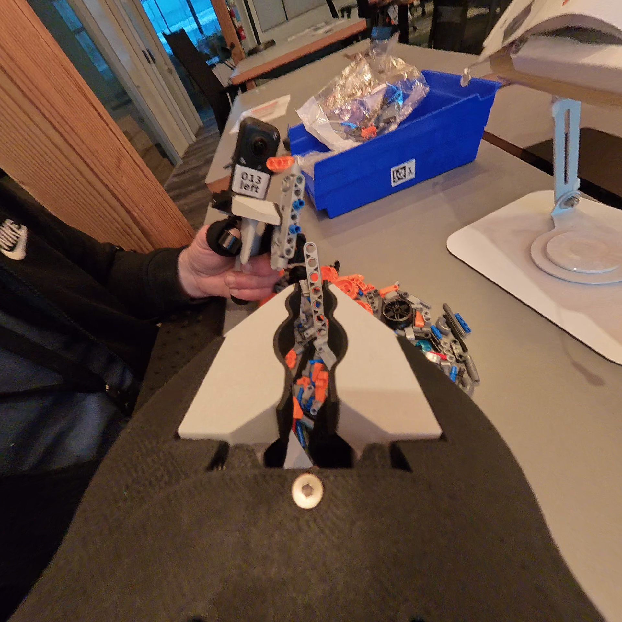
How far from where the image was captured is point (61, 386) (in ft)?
0.810

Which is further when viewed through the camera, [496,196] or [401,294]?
[496,196]

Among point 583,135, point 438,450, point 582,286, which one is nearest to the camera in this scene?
point 438,450

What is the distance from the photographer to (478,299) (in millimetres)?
282

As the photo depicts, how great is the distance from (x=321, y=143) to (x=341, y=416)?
0.602 metres

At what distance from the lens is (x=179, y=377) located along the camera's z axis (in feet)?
0.253

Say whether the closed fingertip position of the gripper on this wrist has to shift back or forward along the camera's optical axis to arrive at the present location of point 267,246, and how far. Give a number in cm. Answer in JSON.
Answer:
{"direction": "forward", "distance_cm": 13.7}

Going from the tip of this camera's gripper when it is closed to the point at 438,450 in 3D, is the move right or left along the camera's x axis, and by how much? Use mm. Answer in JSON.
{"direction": "right", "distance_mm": 29}

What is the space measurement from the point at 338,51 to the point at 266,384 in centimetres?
190.0

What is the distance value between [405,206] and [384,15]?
5.080 m

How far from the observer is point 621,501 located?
16.5 centimetres

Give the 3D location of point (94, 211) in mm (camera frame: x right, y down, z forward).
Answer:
(-475, -217, 571)

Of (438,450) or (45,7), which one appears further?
(45,7)

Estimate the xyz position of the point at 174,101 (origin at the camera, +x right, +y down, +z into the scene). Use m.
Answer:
(-2.169, -3.329, 4.155)

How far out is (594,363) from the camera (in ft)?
0.704

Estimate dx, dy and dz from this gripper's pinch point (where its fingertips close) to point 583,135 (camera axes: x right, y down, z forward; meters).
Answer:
(0.418, -0.255, 0.248)

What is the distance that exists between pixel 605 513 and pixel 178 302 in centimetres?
44.9

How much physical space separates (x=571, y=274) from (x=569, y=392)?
4.96 inches

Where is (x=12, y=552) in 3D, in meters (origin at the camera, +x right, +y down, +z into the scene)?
(-0.217, 0.175, 0.189)

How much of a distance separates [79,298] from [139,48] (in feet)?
17.444

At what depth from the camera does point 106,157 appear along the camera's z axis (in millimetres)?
537

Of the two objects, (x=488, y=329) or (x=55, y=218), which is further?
(x=55, y=218)

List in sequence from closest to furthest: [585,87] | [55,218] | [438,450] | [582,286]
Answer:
[438,450]
[585,87]
[582,286]
[55,218]

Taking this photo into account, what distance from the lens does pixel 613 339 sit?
0.219 metres

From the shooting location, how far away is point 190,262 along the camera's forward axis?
1.059 feet

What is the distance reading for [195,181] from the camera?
318.1cm

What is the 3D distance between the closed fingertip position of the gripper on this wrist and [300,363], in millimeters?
157
